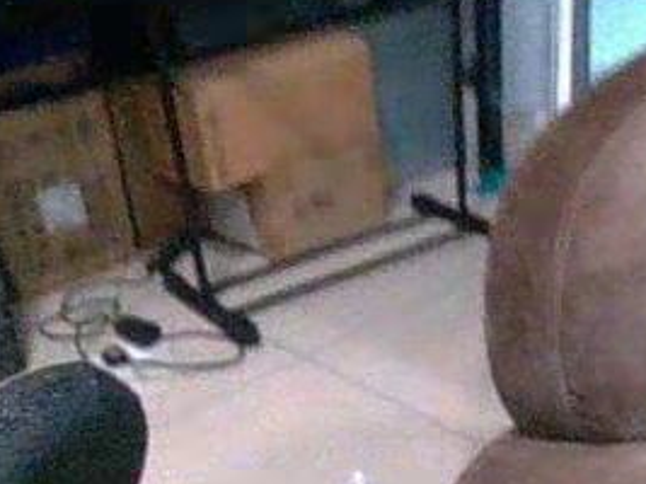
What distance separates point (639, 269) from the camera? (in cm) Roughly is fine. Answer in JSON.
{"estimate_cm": 77}

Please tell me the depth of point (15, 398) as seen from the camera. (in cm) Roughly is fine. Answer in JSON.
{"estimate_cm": 9}

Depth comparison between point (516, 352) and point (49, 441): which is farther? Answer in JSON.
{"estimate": "point (516, 352)"}

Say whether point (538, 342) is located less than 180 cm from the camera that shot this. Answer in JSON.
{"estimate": true}

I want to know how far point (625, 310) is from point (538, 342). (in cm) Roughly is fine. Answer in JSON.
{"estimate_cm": 7}

